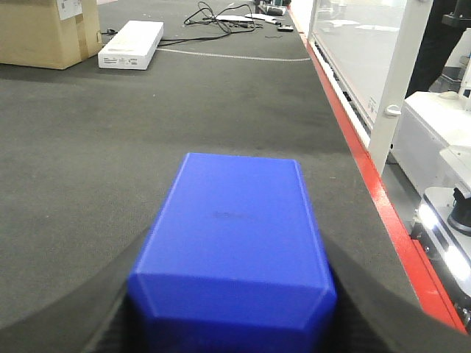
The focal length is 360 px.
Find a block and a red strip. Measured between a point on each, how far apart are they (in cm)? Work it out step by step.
Block: pixel (235, 235), depth ~ 9.2 cm
Red strip: pixel (367, 169), depth ~ 65.8 cm
Difference in the image plane ~ 23.8 cm
Depth difference = 65.8 - 9.2 = 56.6 cm
Straight-line distance = sqrt(difference in the image plane**2 + depth difference**2) = sqrt(23.8**2 + 56.6**2) = 61.4 cm
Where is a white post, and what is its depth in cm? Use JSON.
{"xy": [397, 81], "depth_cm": 64.8}
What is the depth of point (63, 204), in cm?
52.0
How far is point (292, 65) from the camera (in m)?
1.281
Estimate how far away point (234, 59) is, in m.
1.311
